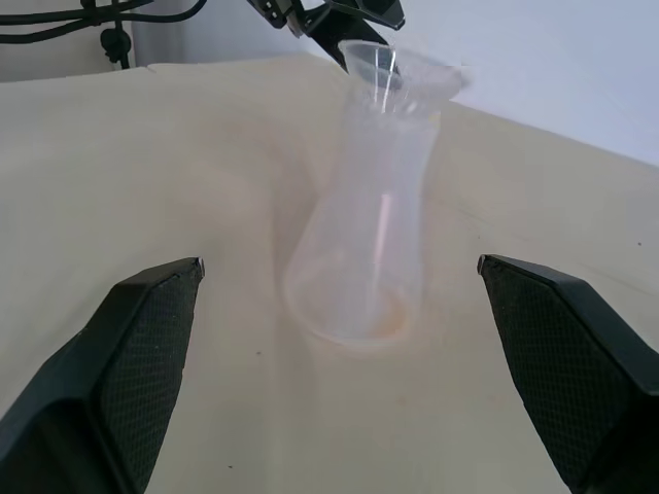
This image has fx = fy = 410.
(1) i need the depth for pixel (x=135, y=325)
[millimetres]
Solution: 65 millimetres
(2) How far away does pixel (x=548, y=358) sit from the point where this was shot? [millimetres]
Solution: 73 millimetres
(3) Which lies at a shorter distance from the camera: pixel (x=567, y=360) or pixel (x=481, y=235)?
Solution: pixel (x=567, y=360)
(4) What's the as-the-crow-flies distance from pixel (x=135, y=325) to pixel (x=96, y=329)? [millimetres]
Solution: 6 millimetres
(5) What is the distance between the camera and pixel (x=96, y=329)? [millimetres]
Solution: 63 millimetres
